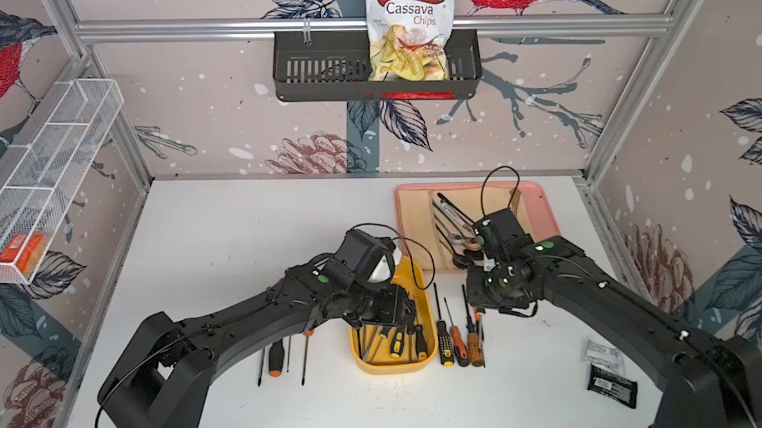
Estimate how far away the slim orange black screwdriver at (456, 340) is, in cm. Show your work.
Endpoints: (447, 312), (465, 367)
True size: about 11.7 cm
Size in pixels = sqrt((465 - 447)^2 + (367 - 312)^2) = 58 px
Focal length: about 470 px
Distance from the camera = focal length * true size / size in pixels = 470 * 11.7 / 58 = 94.8 cm
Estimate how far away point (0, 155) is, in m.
0.760
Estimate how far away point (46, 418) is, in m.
0.871
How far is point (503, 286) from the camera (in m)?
0.700
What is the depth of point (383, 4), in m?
0.844
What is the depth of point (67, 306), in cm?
95.8
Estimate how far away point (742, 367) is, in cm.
44.0
